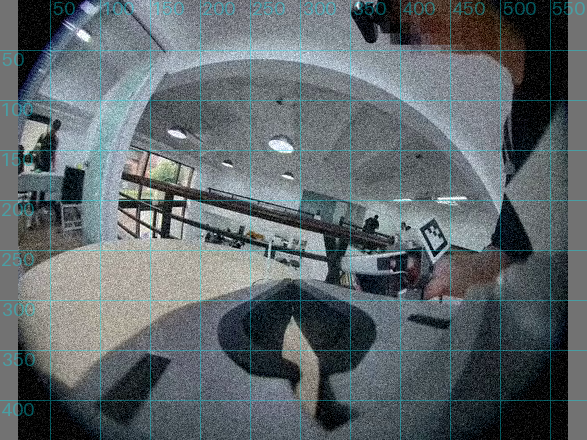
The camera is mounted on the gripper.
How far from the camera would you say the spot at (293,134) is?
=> around 4.04 metres
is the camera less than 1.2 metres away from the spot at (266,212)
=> yes
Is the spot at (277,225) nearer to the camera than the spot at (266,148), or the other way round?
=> the spot at (266,148)
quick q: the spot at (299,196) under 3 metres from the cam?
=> no
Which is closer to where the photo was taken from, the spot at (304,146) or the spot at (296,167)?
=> the spot at (304,146)
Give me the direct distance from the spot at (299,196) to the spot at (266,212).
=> around 5.79 metres
